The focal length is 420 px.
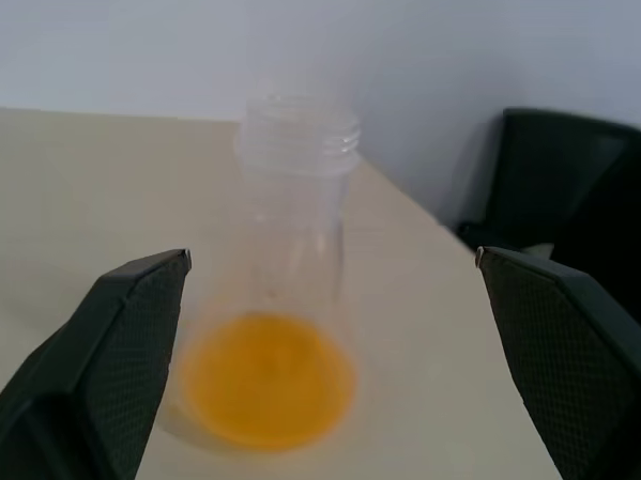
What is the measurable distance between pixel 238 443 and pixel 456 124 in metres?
0.82

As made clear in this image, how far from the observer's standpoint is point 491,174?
0.97 meters

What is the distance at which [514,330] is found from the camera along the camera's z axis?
0.09 m

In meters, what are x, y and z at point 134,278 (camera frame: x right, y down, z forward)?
(-0.032, 0.007, 0.072)

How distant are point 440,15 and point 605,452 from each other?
87.6 centimetres

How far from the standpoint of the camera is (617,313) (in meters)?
0.07

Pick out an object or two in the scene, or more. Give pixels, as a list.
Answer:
- dark chair [538,168]
- flask [288,306]

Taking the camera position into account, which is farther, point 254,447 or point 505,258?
point 254,447

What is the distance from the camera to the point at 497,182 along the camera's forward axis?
95.9 cm

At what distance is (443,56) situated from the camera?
81.6 centimetres

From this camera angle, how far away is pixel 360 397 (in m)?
0.24

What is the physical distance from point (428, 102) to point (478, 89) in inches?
4.47

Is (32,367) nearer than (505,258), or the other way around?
(32,367)

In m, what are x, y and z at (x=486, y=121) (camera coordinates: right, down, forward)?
(0.349, -0.250, 0.895)

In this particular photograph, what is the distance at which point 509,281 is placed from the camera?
8.7 centimetres

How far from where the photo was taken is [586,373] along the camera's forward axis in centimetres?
6.5

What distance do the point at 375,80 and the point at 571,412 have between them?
797 mm
